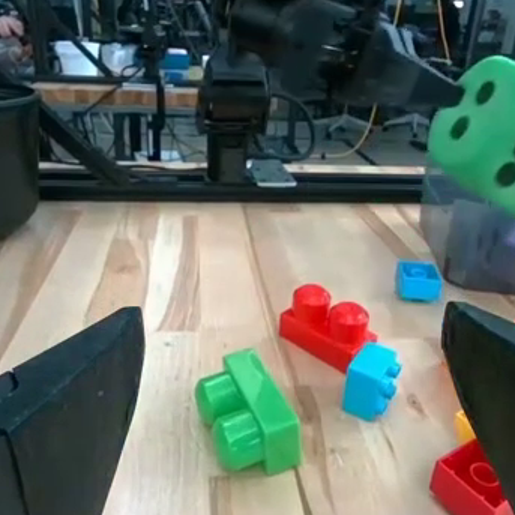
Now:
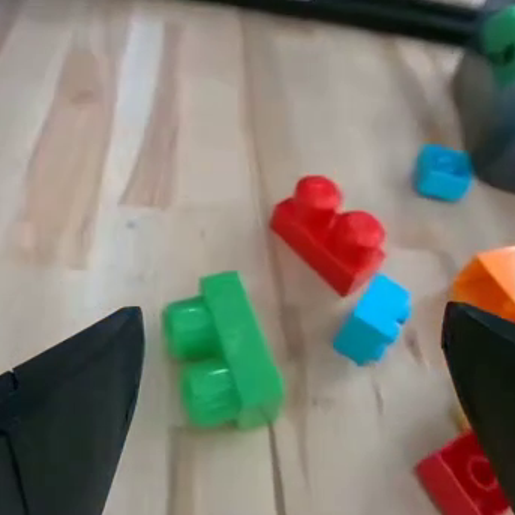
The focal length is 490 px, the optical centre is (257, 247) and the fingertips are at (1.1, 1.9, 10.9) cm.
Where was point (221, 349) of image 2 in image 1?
[245, 401]
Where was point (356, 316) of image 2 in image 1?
[352, 369]
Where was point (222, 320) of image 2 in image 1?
[243, 381]
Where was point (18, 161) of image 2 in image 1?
[78, 313]
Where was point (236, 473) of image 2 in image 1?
[269, 506]
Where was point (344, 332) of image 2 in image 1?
[348, 391]
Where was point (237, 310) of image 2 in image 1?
[255, 371]
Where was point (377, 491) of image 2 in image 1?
[398, 514]
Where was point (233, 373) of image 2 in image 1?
[257, 416]
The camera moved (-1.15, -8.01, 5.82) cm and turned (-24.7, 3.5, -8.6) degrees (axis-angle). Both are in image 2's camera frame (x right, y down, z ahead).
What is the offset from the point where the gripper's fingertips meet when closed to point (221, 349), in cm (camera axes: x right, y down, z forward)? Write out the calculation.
Same point in image 1: (245, 401)
Lens distortion: small
Corrected for the turn = (245, 401) rotated by (24.7, -3.5, 8.6) degrees = (209, 180)
Shift in y = 180 - 349 = -169 px
Pixels from centre = 180 - 247 = -67 px
Depth = (focal length * move down - pixels from centre * move ahead) / shift = (490 * (-8.01) - (-67) * 5.82) / (-169) = (-3924.9 - (-389.94)) / (-169) = -3534.96 / (-169) = 20.9 cm
Right of the camera = (x - centre x) * depth / focal length = (221 - 257) * 20.9 / 490 = -1.5 cm
Down from the camera = (y - centre y) * depth / focal length = (349 - 247) * 20.9 / 490 = 4.4 cm
From the fingertips = (right, down, depth) - fingertips = (-1.5, 4.4, 20.9) - (1.1, 1.9, 10.9) = (-2.6, 2.5, 10.0) cm
Between the fingers? no
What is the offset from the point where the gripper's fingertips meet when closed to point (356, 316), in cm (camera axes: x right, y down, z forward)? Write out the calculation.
Same point in image 1: (352, 369)
Lens distortion: small
Corrected for the turn = (352, 369) rotated by (24.7, -3.5, 8.6) degrees = (317, 165)
Shift in y = 165 - 316 = -151 px
Pixels from centre = 165 - 247 = -82 px
Depth = (focal length * move down - pixels from centre * move ahead) / shift = (490 * (-8.01) - (-82) * 5.82) / (-151) = (-3924.9 - (-477.24)) / (-151) = -3447.66 / (-151) = 22.8 cm
Right of the camera = (x - centre x) * depth / focal length = (356 - 257) * 22.8 / 490 = 4.6 cm
Down from the camera = (y - centre y) * depth / focal length = (316 - 247) * 22.8 / 490 = 3.2 cm
From the fingertips = (right, down, depth) - fingertips = (4.6, 3.2, 22.8) - (1.1, 1.9, 10.9) = (3.5, 1.3, 11.9) cm
Between the fingers? no
